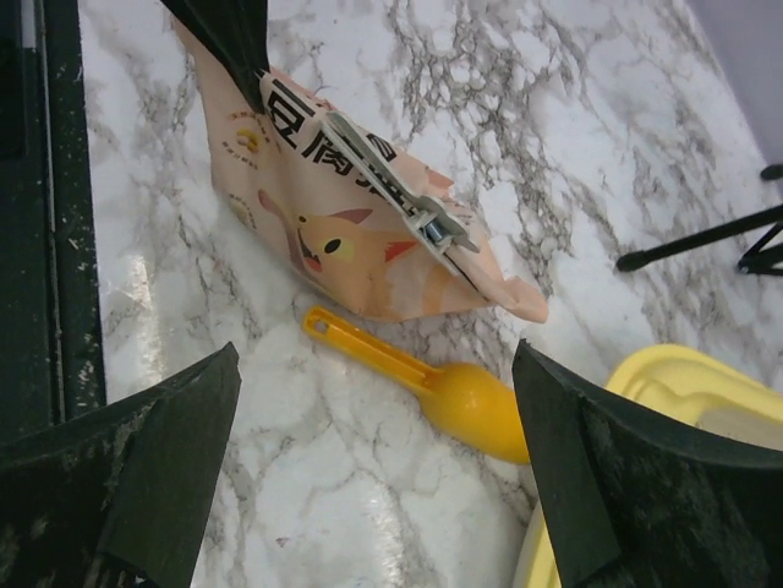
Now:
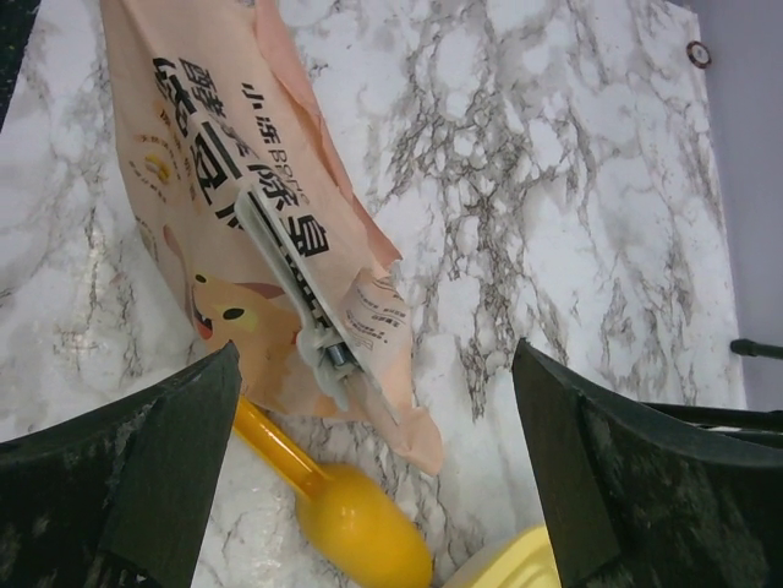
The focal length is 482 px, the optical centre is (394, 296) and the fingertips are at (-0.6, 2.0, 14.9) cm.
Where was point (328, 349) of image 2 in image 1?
[426, 228]
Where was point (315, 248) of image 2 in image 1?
[387, 155]
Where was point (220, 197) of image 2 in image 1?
[303, 137]
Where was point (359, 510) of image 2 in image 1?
[475, 389]
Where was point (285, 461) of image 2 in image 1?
[401, 371]
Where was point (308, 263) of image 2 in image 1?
[391, 166]
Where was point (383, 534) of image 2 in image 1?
[502, 404]
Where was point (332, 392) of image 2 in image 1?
[444, 261]
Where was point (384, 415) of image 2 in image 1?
[488, 281]
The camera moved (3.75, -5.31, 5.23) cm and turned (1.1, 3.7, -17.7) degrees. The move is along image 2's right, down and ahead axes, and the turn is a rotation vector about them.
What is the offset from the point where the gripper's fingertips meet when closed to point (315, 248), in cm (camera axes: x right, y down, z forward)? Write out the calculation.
Same point in image 1: (387, 155)
Lens distortion: small
With the camera's turn undone = (387, 155) rotated by (-1.1, -3.7, 17.7) degrees = (398, 165)
Disparity in x = 398 - 315 = 83 px
Pixels from centre = 398 - 394 = 4 px
Depth = (focal length * move right - pixels from centre * move ahead) / disparity = (482 * 3.75 - 4 * 5.23) / 83 = (1807.5 - 20.92) / 83 = 1786.58 / 83 = 21.5 cm
Right of the camera = (x - centre x) * depth / focal length = (315 - 394) * 21.5 / 482 = -3.5 cm
Down from the camera = (y - centre y) * depth / focal length = (248 - 296) * 21.5 / 482 = -2.1 cm
From the fingertips = (right, down, depth) - fingertips = (-3.5, -2.1, 21.5) - (-0.6, 2.0, 14.9) = (-2.9, -4.1, 6.6) cm
If I closed now, would that point be between the fingertips? no
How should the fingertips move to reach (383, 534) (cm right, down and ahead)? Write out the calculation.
Same point in image 1: (502, 404)
Lens distortion: small
With the camera's turn undone = (502, 404) rotated by (-1.1, -3.7, 17.7) degrees = (432, 435)
Disparity in y = 435 - 534 = -99 px
Pixels from centre = 435 - 296 = 139 px
Depth = (focal length * move down - pixels from centre * move ahead) / disparity = (482 * (-5.31) - 139 * 5.23) / (-99) = (-2559.42 - 726.97) / (-99) = -3286.39 / (-99) = 33.2 cm
Right of the camera = (x - centre x) * depth / focal length = (383 - 394) * 33.2 / 482 = -0.8 cm
Down from the camera = (y - centre y) * depth / focal length = (534 - 296) * 33.2 / 482 = 16.4 cm
From the fingertips = (right, down, depth) - fingertips = (-0.8, 16.4, 33.2) - (-0.6, 2.0, 14.9) = (-0.2, 14.4, 18.3) cm
If I closed now, would that point be between the fingertips? no
